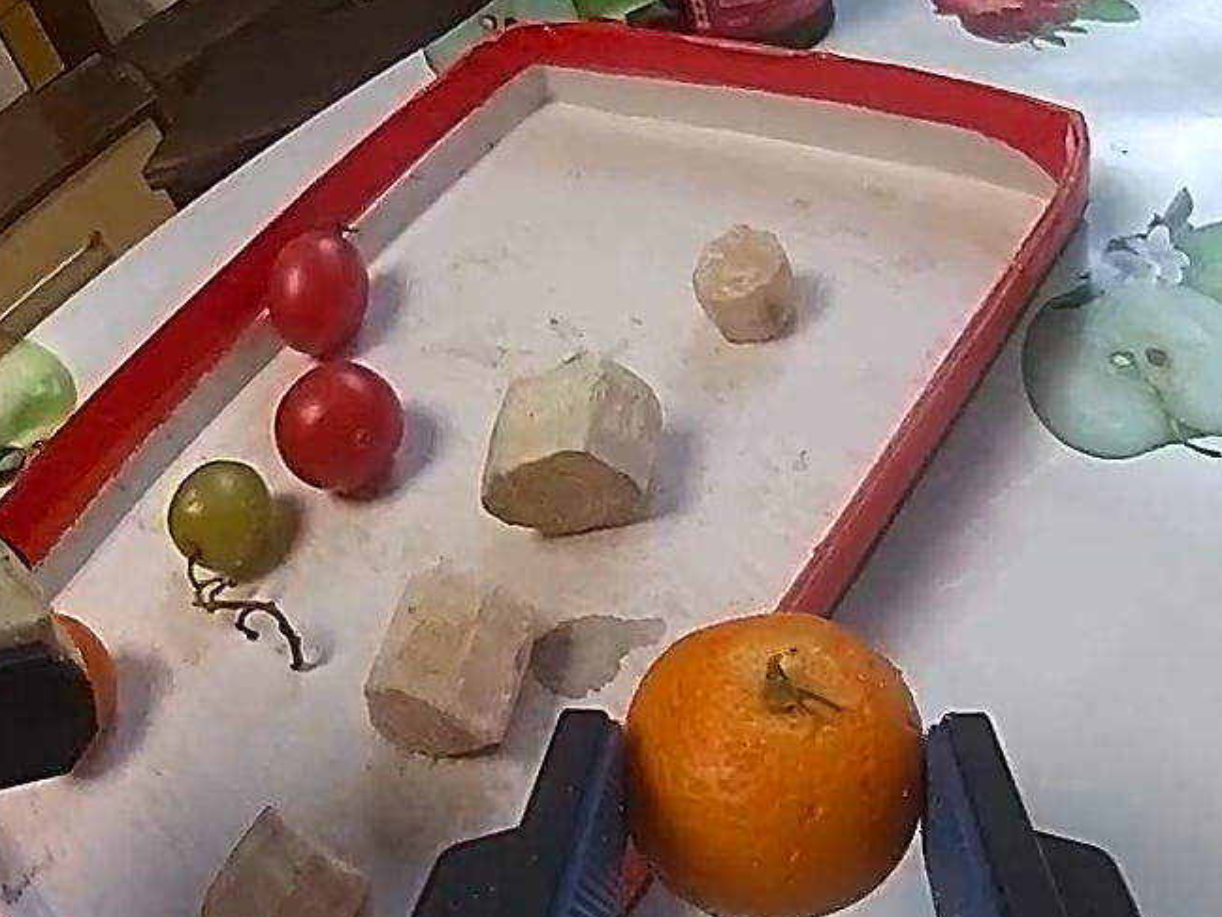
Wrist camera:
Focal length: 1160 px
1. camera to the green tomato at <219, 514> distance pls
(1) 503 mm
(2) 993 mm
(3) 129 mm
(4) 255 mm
(4) 255 mm
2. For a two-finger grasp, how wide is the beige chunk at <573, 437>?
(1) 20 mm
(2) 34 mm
(2) 34 mm
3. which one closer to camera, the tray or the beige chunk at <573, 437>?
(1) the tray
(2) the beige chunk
(2) the beige chunk
